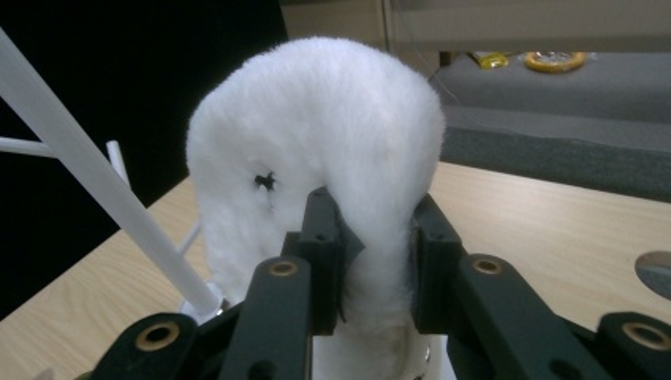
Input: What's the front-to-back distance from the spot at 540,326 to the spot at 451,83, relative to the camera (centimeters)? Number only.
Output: 185.6
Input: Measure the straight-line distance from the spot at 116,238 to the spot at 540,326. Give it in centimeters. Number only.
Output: 50.0
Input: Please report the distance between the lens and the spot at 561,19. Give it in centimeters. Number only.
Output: 116.1
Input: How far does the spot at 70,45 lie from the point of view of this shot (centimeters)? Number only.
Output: 67.1
